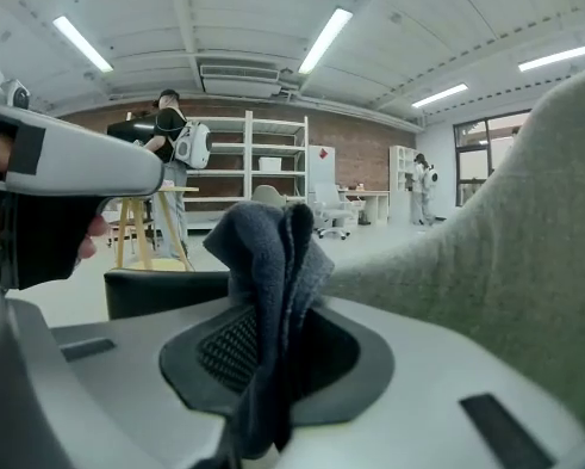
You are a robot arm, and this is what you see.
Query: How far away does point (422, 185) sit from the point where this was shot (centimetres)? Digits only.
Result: 359
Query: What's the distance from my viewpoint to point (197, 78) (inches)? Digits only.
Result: 82
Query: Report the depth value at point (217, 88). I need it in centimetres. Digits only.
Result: 235
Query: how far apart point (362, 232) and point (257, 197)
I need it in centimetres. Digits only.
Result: 195
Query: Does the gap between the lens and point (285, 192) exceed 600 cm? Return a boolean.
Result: false
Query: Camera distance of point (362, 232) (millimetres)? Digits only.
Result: 3098
